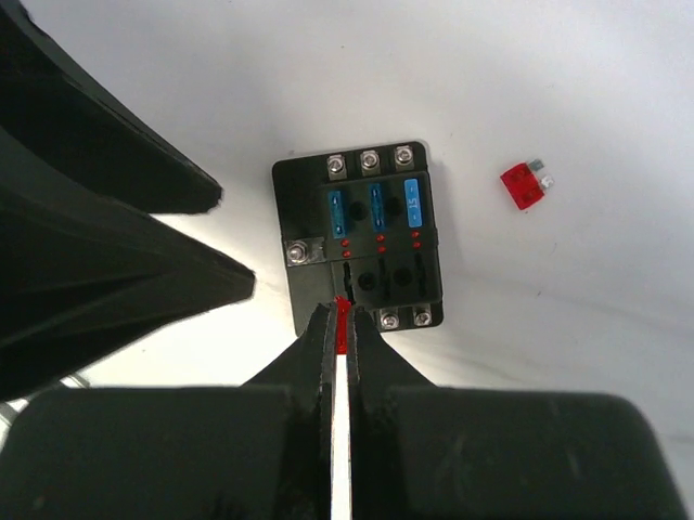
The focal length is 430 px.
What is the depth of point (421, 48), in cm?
18.8
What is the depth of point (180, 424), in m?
0.03
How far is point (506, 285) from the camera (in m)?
0.20
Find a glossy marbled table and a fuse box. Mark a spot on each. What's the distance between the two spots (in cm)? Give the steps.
Glossy marbled table: pixel (564, 326), depth ≈ 19.9 cm
Fuse box: pixel (358, 244), depth ≈ 18.4 cm
Offset in the image plane ≈ 10.4 cm
Depth offset = 19.9 - 18.4 = 1.5 cm
Straight-line distance = sqrt(offset in the image plane^2 + depth offset^2) = sqrt(10.4^2 + 1.5^2) = 10.5 cm
